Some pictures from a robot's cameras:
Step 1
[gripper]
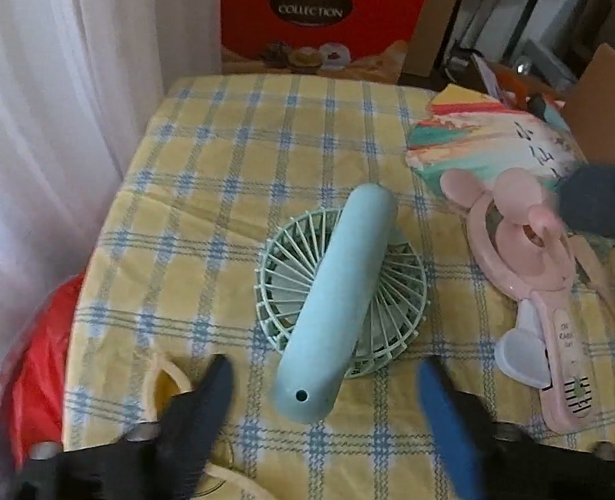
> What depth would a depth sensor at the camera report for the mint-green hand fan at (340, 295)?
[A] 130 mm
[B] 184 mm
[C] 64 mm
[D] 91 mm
A
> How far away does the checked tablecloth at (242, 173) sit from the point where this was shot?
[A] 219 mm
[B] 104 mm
A
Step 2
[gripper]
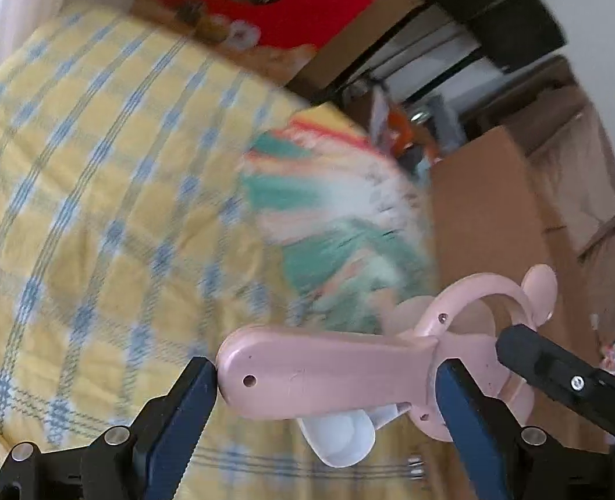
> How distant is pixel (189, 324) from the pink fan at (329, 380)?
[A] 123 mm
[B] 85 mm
B
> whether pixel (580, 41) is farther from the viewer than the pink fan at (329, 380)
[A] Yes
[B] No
A
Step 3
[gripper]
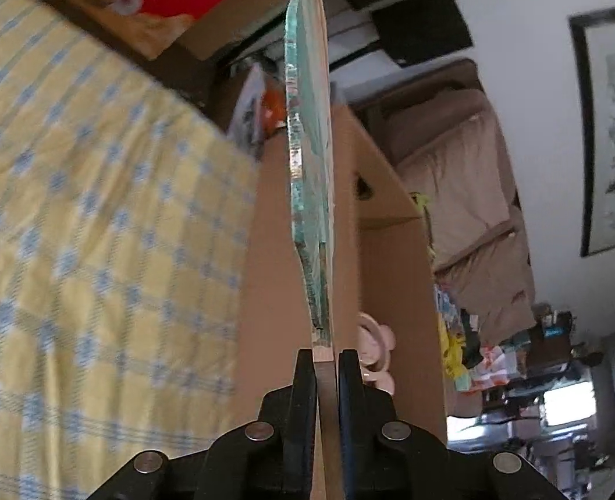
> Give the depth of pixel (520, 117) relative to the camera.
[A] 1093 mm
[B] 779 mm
A
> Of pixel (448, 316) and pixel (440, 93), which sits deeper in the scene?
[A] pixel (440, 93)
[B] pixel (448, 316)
B
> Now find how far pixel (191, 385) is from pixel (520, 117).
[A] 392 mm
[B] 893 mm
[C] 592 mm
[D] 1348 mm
D
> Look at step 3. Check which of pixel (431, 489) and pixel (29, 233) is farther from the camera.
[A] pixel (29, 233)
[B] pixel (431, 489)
A
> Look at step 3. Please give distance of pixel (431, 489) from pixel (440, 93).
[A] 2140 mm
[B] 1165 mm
B
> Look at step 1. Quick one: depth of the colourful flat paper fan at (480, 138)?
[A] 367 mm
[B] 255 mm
B
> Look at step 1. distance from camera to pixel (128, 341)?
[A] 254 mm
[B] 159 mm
B
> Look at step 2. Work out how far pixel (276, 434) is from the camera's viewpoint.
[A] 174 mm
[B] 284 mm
A
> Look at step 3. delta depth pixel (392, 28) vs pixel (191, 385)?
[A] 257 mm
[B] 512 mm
B
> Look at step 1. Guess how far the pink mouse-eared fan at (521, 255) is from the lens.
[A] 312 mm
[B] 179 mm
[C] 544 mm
B
